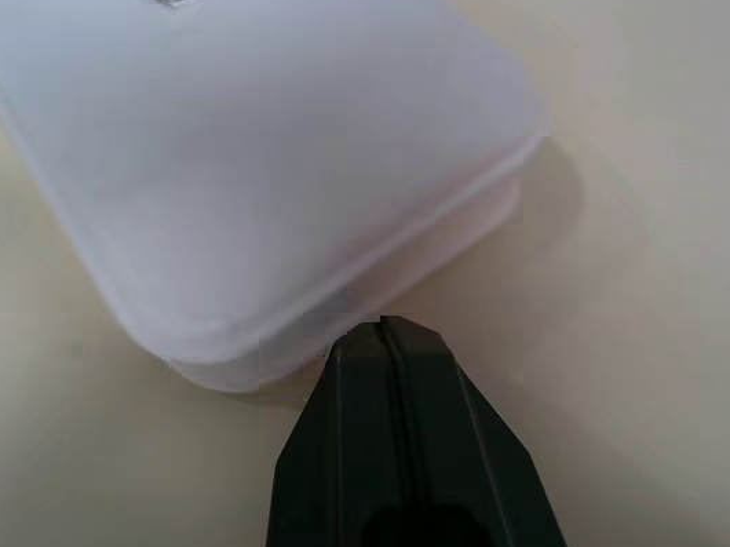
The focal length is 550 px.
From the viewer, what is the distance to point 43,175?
8.8cm

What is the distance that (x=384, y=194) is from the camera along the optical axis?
0.086m

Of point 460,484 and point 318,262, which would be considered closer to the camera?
point 460,484

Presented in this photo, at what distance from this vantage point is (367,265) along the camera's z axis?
0.085 m

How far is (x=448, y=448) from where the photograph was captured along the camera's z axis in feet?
0.202

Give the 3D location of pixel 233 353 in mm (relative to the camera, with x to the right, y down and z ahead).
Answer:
(-19, 11, 77)

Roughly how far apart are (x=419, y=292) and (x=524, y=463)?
0.040m

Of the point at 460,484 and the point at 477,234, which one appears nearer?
the point at 460,484

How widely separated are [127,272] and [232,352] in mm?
20

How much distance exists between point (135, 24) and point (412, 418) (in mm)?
90

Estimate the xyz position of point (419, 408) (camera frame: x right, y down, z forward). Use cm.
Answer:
(0.6, 1.6, 6.5)

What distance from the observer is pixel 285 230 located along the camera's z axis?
3.22 inches

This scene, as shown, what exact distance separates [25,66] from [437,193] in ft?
0.255

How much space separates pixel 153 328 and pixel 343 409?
0.031 m

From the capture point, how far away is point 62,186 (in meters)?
0.085

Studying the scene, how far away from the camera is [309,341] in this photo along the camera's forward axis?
0.285 feet

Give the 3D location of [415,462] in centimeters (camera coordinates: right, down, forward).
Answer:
(0.6, 2.1, 6.0)

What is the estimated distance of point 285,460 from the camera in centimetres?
6.3

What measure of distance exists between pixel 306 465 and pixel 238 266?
31mm

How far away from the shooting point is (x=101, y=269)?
8.2 centimetres
